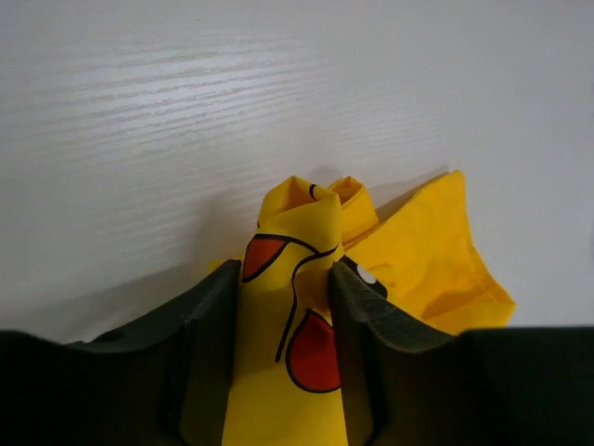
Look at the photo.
Query: Checking: how far is the point at (378, 76) from my camera right now? Round it. Answer in a sentence.
Result: The depth is 8 inches.
Query: At what distance from the camera does the point at (303, 294) appear? Round it. Tell me briefly.
Result: Estimated at 5 inches.
Query: closer to camera: the point at (444, 167) or the point at (40, 301)? Answer in a sentence.
Result: That would be the point at (40, 301).
Query: The point at (193, 120) and the point at (444, 167): distance? Round it. Tell me briefly.
Result: 7 inches
Query: The point at (193, 120) — depth? Round it. Tell me briefly.
Result: Approximately 6 inches.
